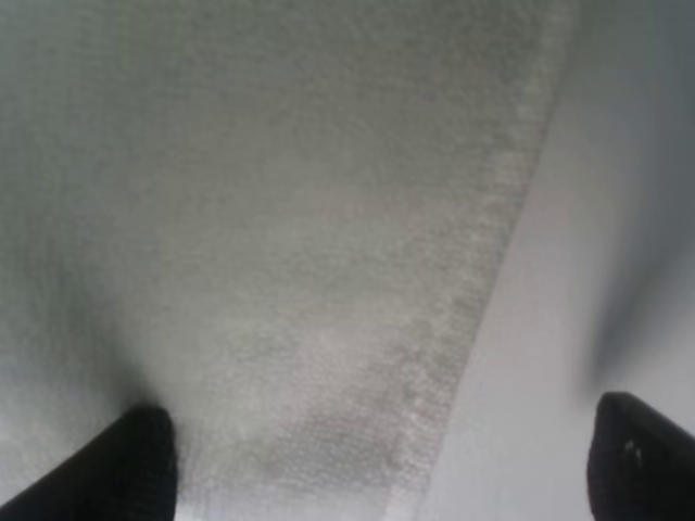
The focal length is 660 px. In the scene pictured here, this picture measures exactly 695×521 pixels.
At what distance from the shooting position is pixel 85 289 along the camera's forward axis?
106mm

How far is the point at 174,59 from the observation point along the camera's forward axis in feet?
0.29

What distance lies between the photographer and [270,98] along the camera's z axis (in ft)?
0.31

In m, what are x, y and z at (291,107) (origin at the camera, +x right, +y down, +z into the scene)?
(-0.008, -0.021, 0.095)

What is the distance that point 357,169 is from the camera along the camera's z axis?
10.0 centimetres

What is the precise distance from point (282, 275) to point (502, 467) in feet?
0.20

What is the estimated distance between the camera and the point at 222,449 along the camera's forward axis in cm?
12.4

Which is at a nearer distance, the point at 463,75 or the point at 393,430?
the point at 463,75

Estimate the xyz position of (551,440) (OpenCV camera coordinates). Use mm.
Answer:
(40, 36, 130)

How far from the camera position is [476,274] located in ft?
0.36

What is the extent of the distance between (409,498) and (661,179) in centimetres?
7.6

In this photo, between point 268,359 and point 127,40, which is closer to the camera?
point 127,40

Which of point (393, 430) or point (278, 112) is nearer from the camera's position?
point (278, 112)

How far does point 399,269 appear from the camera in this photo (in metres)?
0.11

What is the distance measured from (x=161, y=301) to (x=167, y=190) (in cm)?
1.9

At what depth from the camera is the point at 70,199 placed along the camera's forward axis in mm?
99

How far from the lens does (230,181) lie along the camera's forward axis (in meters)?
0.10

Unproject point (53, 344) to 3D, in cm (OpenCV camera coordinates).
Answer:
(-4.9, 1.5, 11.2)

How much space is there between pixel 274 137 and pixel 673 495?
7.4 cm

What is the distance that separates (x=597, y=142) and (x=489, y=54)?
0.02 meters

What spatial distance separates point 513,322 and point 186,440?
63 millimetres
